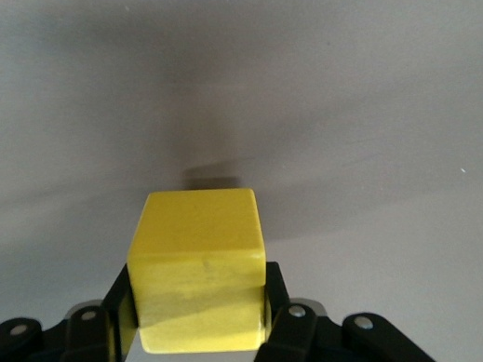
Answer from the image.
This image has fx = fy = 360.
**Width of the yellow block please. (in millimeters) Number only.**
47

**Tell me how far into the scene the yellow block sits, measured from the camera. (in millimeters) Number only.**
122

